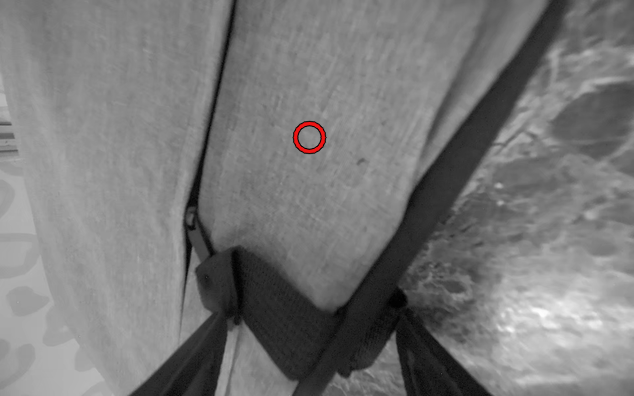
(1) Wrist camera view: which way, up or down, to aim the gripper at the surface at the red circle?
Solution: up
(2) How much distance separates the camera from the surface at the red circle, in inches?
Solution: 3.0 inches
